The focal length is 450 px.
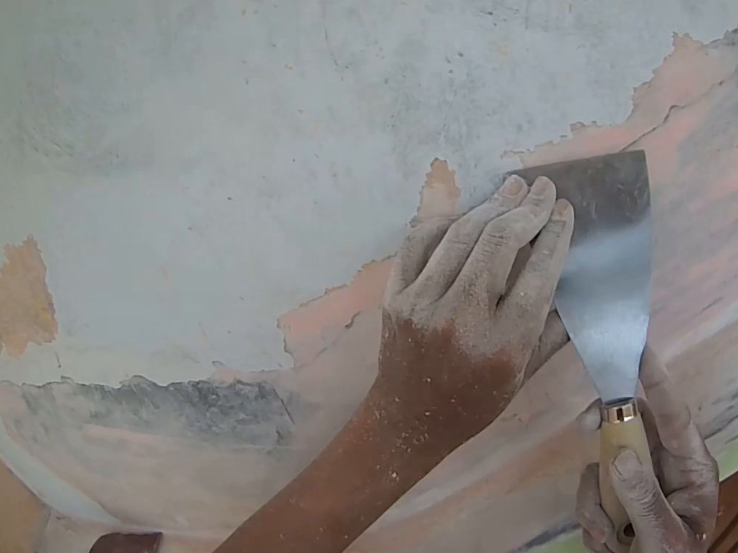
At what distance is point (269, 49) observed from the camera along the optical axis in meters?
0.18

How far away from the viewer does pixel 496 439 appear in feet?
1.03

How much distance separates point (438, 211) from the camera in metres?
0.22

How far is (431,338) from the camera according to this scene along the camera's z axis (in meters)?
0.18

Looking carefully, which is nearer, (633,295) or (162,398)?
(633,295)

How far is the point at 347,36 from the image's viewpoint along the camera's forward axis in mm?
177

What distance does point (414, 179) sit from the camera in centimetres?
21.2

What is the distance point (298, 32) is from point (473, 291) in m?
0.14

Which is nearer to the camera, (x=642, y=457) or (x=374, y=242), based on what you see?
(x=642, y=457)

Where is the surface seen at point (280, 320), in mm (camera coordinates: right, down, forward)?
(-53, 26, 262)

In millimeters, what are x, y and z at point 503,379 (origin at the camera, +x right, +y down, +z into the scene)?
(54, 42, 172)

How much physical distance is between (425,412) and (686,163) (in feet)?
0.63

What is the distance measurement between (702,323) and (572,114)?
18.7cm

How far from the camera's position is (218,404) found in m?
0.31

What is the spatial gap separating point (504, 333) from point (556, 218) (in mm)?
63

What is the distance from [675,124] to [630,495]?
18.6 cm

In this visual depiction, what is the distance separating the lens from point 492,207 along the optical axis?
195 millimetres

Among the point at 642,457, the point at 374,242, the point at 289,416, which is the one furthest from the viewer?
the point at 289,416

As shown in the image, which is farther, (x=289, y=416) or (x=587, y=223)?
(x=289, y=416)

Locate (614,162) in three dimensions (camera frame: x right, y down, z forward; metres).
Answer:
(0.118, -0.057, 0.190)

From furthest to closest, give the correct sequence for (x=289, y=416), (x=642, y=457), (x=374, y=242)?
(x=289, y=416) > (x=374, y=242) > (x=642, y=457)

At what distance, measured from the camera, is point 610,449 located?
17.7 centimetres

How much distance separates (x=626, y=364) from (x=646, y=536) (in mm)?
84
